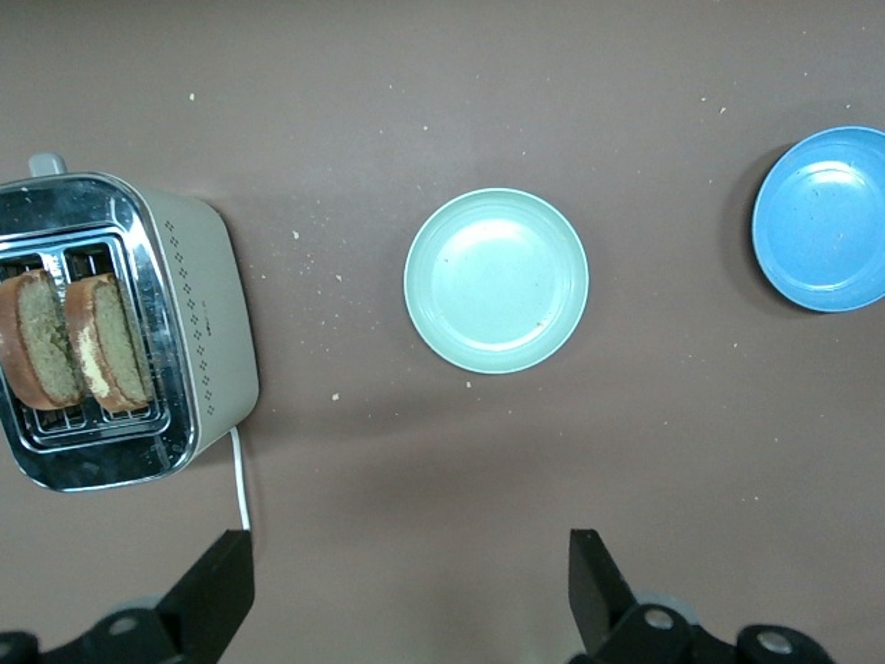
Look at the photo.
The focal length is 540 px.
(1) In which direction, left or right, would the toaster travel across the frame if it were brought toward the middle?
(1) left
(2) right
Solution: (2) right
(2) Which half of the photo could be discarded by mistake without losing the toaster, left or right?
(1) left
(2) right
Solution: (2) right
